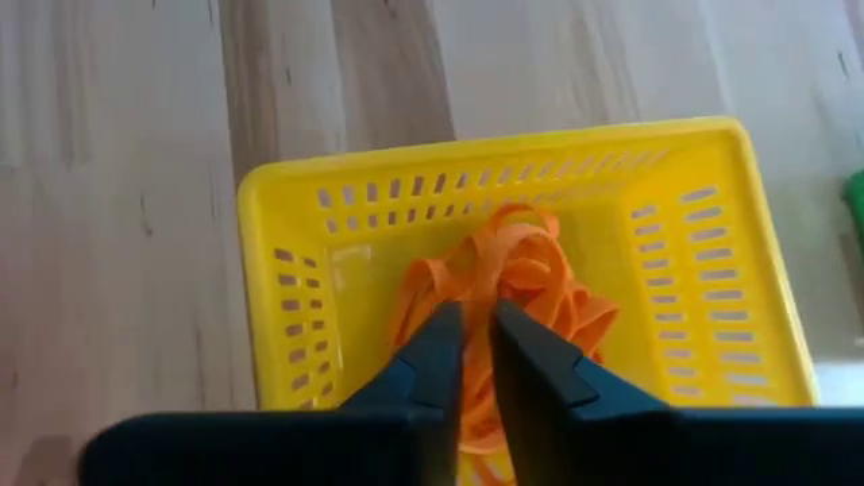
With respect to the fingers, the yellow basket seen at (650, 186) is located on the right.
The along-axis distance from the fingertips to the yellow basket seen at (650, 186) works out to 0.07 m.
